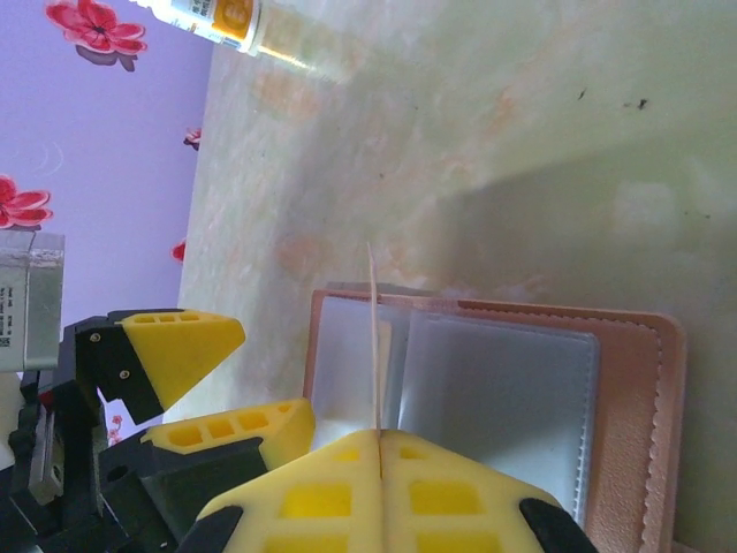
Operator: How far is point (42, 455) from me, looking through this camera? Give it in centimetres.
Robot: 15.3 cm.
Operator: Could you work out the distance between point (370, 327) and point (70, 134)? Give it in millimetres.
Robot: 630 mm.
